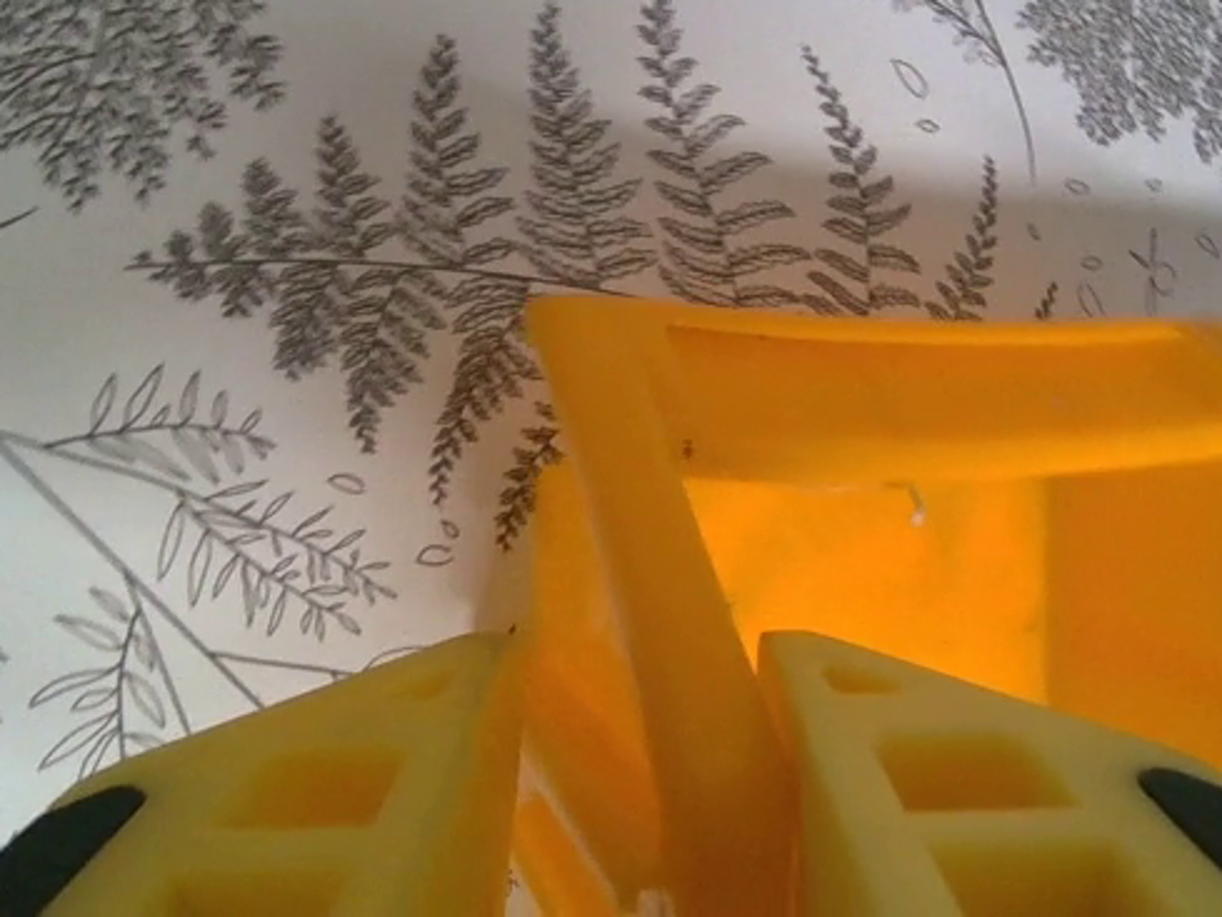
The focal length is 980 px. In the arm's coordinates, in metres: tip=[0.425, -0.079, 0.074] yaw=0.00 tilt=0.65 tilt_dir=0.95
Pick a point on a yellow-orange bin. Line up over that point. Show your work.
Yellow-orange bin: pixel (913, 406)
Where the gripper would land: (639, 675)
Error right in the image ≈ 0.043 m
Error up in the image ≈ 0.025 m
Image right, in the arm's axes = (cos(yaw), sin(yaw)) = (cos(0.00), sin(0.00)) = (1.000, 0.000)
Image up, in the arm's axes = (-sin(yaw), cos(yaw)) = (0.000, 1.000)
Move = error right × image right + error up × image up = 0.043 × (1.000, 0.000) + 0.025 × (0.000, 1.000) = (0.043, 0.025) m
Goal = tip + move = (0.425, -0.079) + (0.043, 0.025) = (0.468, -0.054) m
Length of the move = √(0.043² + 0.025²) = 0.050 m
Lined up before the move (within 0.02 m)? 0.050 ≥ 0.02, so no
